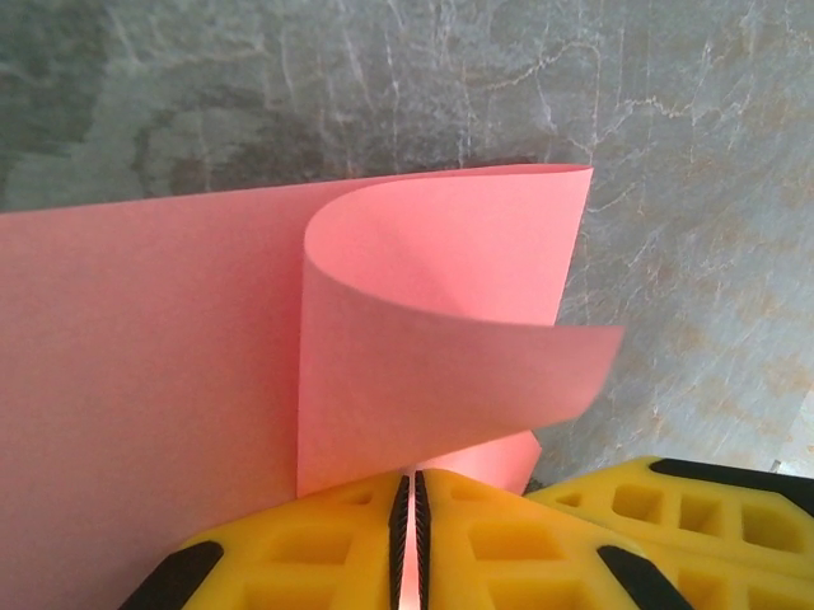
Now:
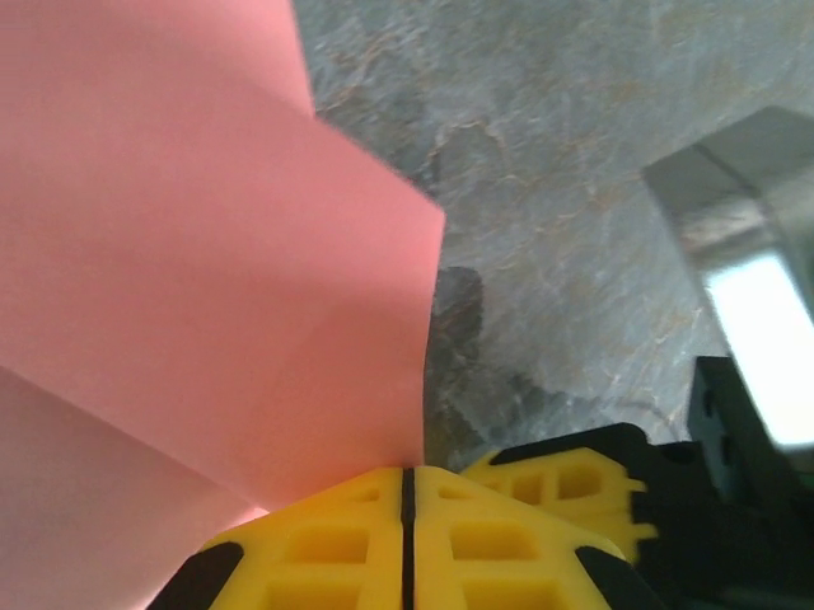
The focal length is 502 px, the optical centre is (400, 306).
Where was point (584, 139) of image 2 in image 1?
[659, 381]
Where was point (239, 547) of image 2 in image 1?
on the gripper
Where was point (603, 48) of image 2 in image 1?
[684, 323]
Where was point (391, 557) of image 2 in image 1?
on the gripper
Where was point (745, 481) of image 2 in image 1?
out of view
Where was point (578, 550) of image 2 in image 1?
on the gripper
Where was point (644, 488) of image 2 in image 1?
out of view
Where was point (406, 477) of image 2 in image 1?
on the gripper
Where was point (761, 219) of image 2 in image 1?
out of view
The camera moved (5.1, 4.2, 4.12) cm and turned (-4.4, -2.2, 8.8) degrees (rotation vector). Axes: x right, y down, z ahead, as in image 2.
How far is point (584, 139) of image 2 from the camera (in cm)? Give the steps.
Same point in image 1: (659, 381)
Lens distortion: small
With the camera's turn undone = (659, 381) rotated by (4.4, 2.2, -8.8) degrees = (688, 301)
Parallax in y = 301 - 139 = 162 px
Pixels from centre = 301 - 306 = -5 px
Depth = (focal length · move down - pixels from centre · move ahead) / parallax = (502 · 4.2 - (-5) · 4.12) / 162 = (2108.4 - (-20.6)) / 162 = 2129 / 162 = 13.1 cm
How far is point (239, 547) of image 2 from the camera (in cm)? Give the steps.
Same point in image 1: it moves with the camera, so can't triangulate
Depth by eye ≈ 6.3 cm
